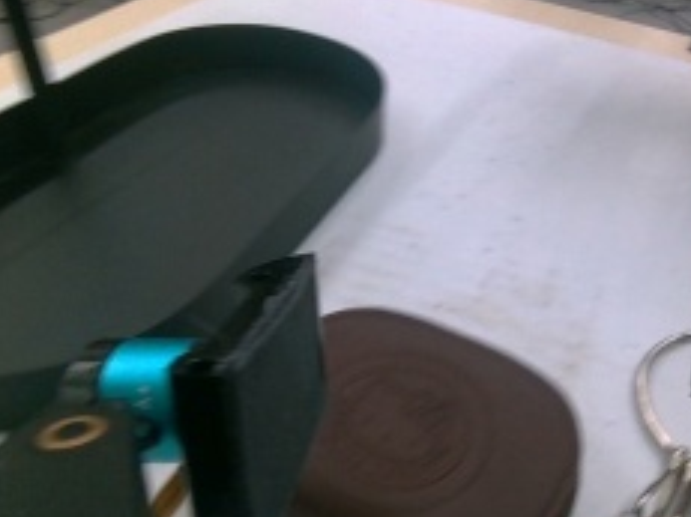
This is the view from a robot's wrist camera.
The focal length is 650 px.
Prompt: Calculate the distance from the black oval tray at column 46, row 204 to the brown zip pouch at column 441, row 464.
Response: 23.7 centimeters.

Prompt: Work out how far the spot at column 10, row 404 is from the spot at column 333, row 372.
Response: 10.4 centimeters.

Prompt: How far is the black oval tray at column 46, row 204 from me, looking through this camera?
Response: 33.4 centimeters.

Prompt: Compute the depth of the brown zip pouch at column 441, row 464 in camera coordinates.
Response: 18.8 centimeters.

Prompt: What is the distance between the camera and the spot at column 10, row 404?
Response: 22.6 centimeters.

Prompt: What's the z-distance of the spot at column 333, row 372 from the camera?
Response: 21.9 centimeters.

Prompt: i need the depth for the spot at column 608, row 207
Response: 33.7 centimeters.

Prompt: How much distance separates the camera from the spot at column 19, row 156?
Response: 34.7 centimeters.

